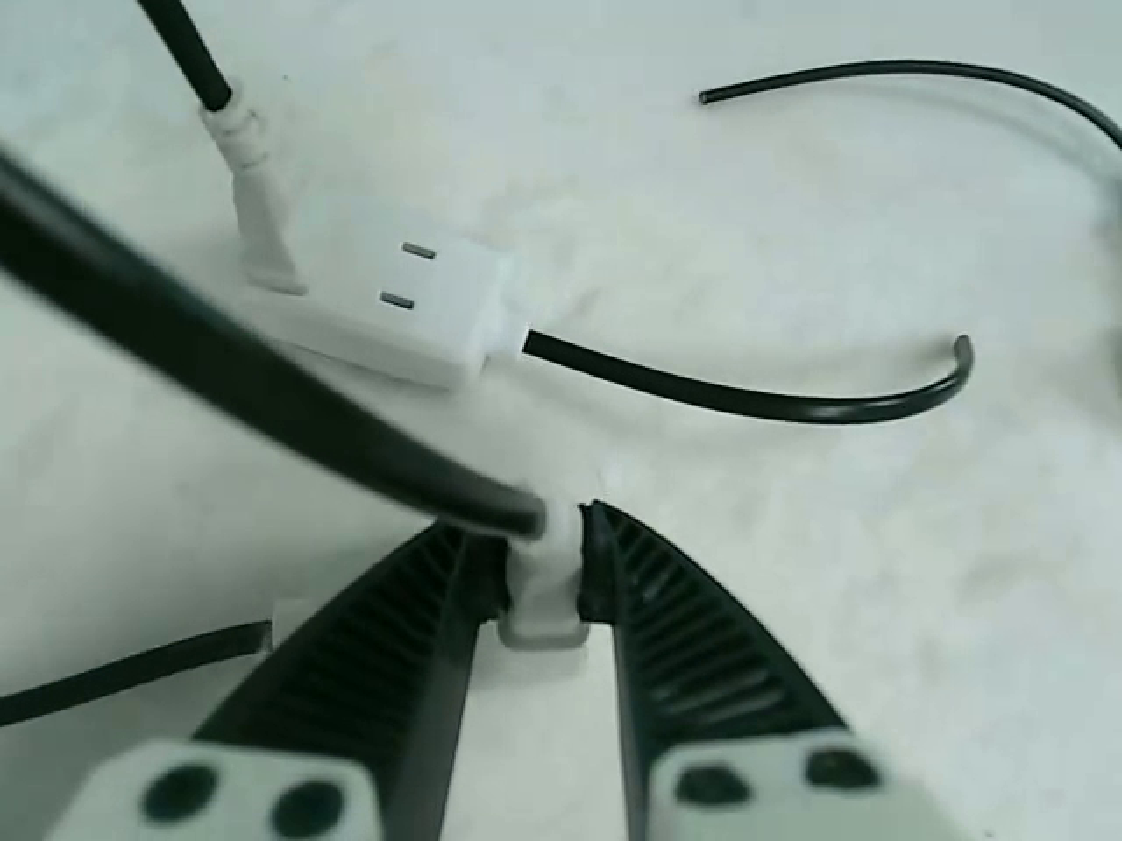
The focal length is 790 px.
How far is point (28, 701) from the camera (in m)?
0.129
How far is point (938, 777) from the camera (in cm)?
14.9
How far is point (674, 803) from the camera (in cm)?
7.3
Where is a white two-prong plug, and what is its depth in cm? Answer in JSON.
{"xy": [544, 594], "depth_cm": 12.2}
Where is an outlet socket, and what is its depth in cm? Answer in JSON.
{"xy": [395, 300], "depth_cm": 15.0}
